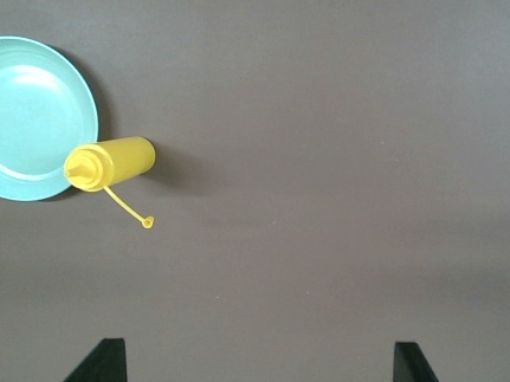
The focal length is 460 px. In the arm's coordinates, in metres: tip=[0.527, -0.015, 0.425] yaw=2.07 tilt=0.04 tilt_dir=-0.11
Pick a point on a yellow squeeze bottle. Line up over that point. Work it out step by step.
Yellow squeeze bottle: pixel (97, 166)
Spot straight below the gripper: (289, 183)
Offset right in the image ≈ -0.179 m
Offset up in the image ≈ 0.039 m
Image right, in the arm's axes = (cos(yaw), sin(yaw)) = (cos(2.07), sin(2.07)) = (-0.479, 0.878)
Image up, in the arm's axes = (-sin(yaw), cos(yaw)) = (-0.878, -0.479)
Move = offset right × image right + offset up × image up = -0.179 × (-0.479, 0.878) + 0.039 × (-0.878, -0.479) = (0.051, -0.176) m
Target = tip + move = (0.527, -0.015) + (0.051, -0.176) = (0.578, -0.191) m
Length of the move = √(0.051² + (-0.176)²) = 0.183 m
Lined up before the move (within 0.02 m)? 0.183 ≥ 0.02, so no
